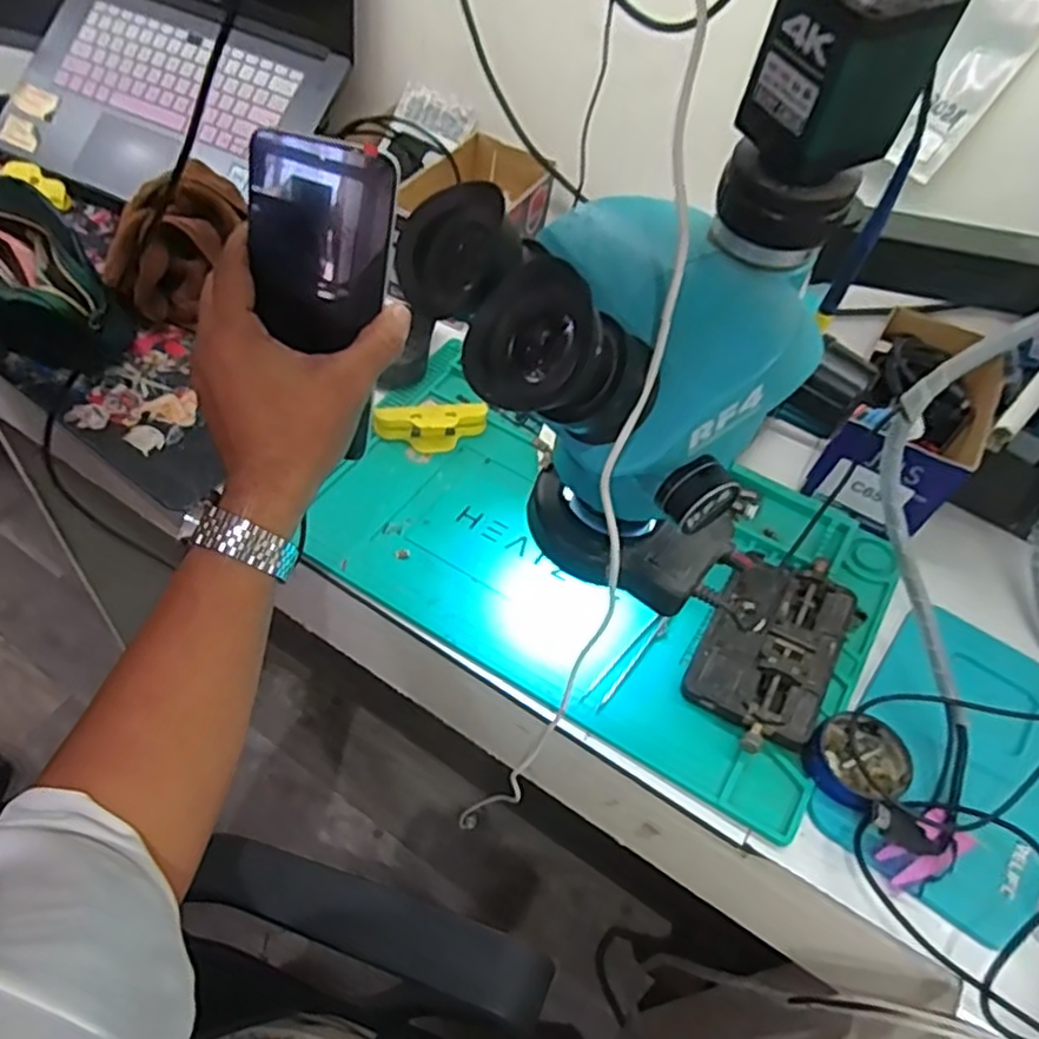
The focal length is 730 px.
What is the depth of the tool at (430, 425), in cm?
62.8
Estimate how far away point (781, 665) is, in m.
0.519
